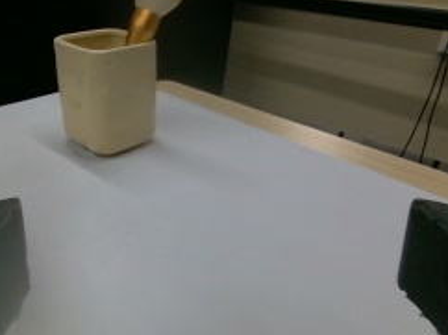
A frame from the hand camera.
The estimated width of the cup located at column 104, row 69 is 4 inches.
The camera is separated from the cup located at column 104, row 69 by 14 inches.
